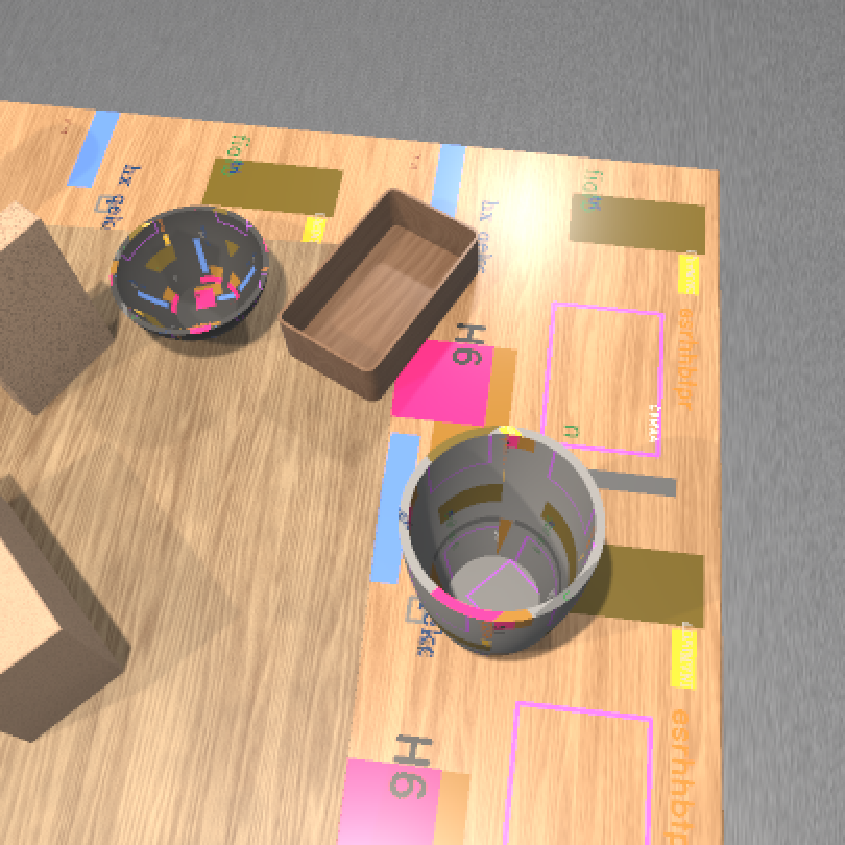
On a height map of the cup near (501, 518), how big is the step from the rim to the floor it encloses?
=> 135 mm
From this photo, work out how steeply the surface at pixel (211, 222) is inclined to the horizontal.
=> 69°
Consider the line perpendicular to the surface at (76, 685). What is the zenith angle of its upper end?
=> 90°
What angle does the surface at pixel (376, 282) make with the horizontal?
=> 0°
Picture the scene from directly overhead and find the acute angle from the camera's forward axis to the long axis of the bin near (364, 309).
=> 38°
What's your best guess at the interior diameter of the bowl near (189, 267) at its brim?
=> 92 mm
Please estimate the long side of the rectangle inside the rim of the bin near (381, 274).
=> 124 mm
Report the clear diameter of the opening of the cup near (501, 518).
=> 85 mm
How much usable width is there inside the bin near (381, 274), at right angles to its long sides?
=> 70 mm
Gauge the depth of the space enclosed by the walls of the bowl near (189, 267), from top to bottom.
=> 45 mm
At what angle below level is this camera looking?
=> 64°
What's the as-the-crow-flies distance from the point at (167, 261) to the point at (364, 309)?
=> 135 mm
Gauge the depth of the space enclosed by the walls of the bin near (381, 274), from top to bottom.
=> 38 mm
